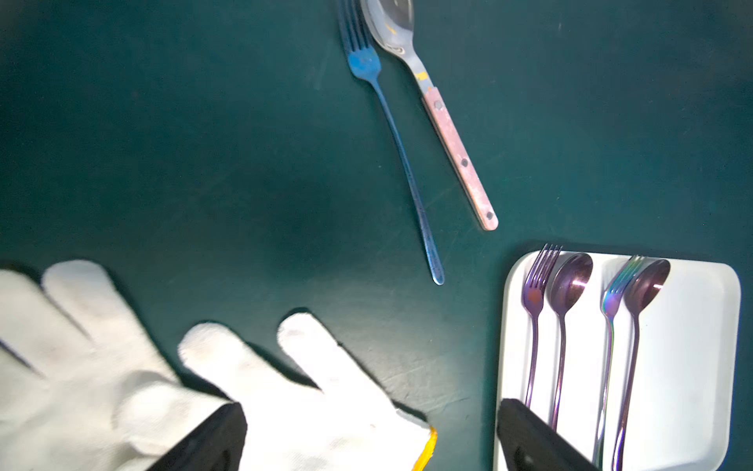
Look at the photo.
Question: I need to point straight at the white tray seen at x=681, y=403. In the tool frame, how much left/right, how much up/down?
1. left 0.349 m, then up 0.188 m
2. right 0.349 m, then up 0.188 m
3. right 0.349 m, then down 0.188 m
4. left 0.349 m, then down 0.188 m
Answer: 3

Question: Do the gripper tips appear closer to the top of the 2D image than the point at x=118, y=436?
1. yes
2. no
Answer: 1

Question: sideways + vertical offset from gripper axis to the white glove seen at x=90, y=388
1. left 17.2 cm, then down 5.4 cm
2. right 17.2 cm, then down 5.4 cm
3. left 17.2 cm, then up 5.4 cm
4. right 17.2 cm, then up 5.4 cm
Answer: 1

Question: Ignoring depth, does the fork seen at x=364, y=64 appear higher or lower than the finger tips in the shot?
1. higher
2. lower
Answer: 1

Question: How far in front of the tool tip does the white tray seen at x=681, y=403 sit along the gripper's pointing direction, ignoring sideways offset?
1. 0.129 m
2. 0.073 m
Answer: 1

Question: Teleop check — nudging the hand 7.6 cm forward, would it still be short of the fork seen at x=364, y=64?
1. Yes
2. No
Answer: 1

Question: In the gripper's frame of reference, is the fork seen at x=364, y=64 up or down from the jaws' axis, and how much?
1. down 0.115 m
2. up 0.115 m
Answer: 2

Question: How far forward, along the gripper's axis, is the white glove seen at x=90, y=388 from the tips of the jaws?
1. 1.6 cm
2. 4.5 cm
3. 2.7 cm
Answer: 2

